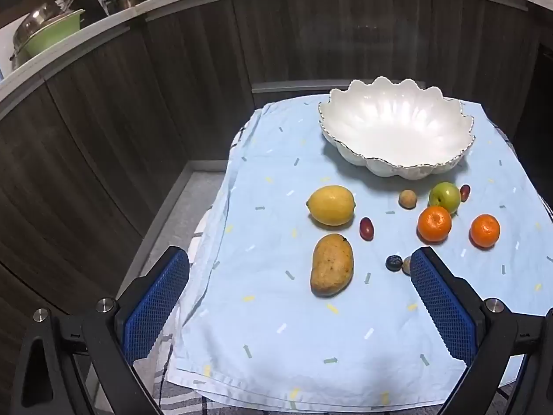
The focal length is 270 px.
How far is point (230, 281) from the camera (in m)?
0.310
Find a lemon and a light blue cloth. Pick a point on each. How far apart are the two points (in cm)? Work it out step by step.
Lemon: pixel (330, 205), depth ≈ 33.7 cm
Light blue cloth: pixel (257, 342), depth ≈ 25.1 cm
Offset across the image ≈ 16.7 cm
Depth offset = 33.7 − 25.1 = 8.6 cm
Total distance = √(offset across the image² + depth offset²) = √(16.7² + 8.6²) = 18.8 cm
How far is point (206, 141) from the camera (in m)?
1.073
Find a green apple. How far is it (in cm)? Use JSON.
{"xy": [445, 195], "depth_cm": 32.9}
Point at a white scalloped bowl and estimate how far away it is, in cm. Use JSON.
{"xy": [406, 130], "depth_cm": 49.9}
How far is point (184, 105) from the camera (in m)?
0.959
